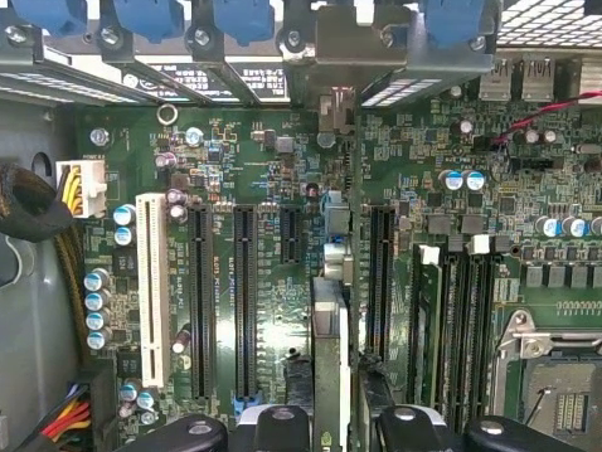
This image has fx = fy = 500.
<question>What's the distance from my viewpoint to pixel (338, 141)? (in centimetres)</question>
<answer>It's 22.0 cm away.</answer>
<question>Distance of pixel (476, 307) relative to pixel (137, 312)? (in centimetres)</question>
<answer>About 15.7 cm.</answer>
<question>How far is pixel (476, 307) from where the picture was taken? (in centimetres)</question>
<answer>22.9 cm.</answer>
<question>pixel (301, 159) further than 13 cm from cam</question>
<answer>yep</answer>
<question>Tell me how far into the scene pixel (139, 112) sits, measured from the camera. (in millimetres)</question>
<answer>I'd say 218 mm.</answer>
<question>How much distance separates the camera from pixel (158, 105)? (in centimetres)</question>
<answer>Its depth is about 21.6 cm.</answer>
